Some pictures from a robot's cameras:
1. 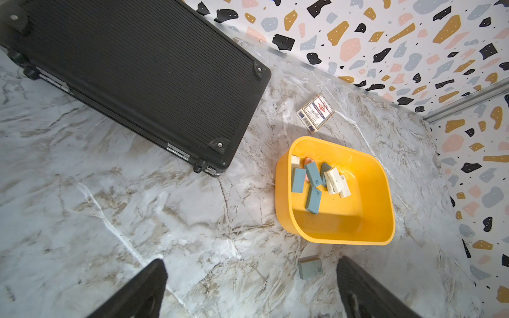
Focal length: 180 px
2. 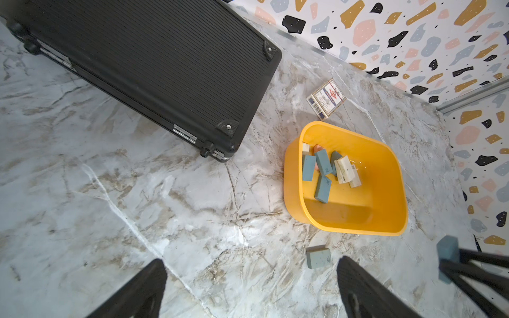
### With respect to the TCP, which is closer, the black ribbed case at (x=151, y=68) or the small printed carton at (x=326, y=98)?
black ribbed case

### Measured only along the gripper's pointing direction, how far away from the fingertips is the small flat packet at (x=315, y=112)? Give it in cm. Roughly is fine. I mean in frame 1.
35

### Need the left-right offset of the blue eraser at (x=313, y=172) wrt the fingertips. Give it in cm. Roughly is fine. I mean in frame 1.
12 right

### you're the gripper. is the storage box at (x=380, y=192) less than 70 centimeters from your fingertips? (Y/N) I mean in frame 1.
Y.

